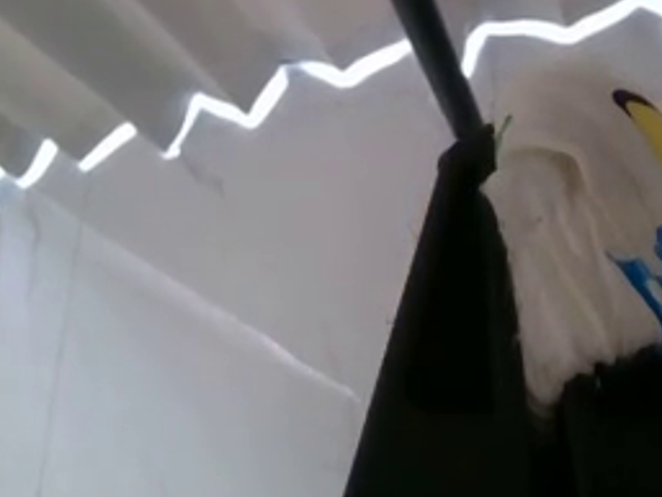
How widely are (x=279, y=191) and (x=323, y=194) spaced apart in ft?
0.267

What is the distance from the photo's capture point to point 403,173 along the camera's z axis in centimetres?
138.0

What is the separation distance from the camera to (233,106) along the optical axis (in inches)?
59.87

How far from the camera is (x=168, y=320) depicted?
1.455 m

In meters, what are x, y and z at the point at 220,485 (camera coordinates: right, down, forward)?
(-0.159, 0.353, 1.320)

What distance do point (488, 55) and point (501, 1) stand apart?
0.101m

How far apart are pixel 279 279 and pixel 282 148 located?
240 mm

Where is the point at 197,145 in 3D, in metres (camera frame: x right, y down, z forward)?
(-0.237, -0.189, 1.551)

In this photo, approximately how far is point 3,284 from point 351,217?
0.671m

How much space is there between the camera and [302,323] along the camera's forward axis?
1.362 m

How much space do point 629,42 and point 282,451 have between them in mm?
853

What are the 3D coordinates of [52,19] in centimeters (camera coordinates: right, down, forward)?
(-41.7, -35.0, 130.3)

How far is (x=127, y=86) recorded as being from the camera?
4.847 feet

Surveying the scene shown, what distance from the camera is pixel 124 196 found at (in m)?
1.576

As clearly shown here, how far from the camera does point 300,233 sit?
141.4cm

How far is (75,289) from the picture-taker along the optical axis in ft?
5.070

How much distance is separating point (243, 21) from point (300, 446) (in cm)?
67.0

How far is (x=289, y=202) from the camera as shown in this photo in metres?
1.442
